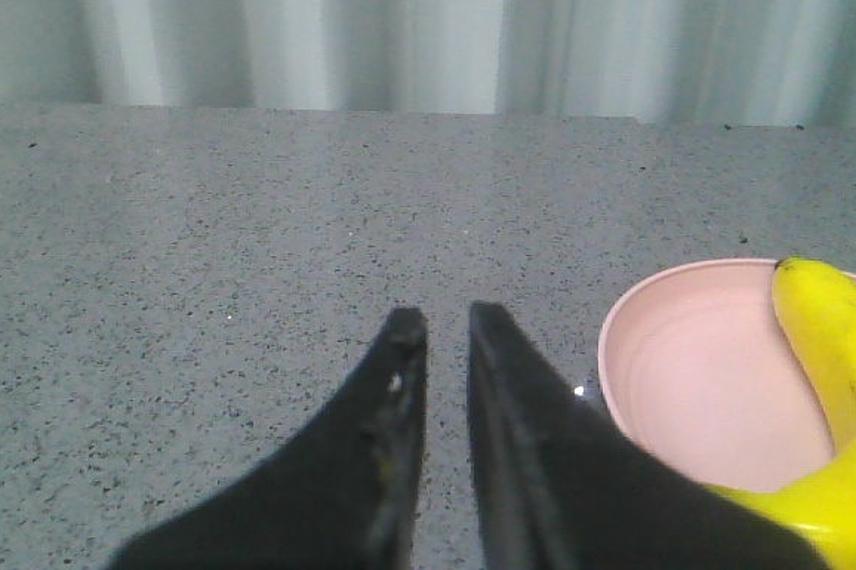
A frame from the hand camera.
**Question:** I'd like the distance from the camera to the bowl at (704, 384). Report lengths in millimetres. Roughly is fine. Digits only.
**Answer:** 346

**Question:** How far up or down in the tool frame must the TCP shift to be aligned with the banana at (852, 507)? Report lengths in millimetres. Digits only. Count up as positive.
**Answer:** -109

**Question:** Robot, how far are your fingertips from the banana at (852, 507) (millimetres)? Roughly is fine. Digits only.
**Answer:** 193

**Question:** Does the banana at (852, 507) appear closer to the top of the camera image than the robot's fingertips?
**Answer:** no

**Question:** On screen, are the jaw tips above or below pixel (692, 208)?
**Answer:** below

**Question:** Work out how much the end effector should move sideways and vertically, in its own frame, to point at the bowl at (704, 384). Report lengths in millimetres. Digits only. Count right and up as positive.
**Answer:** +126, -137

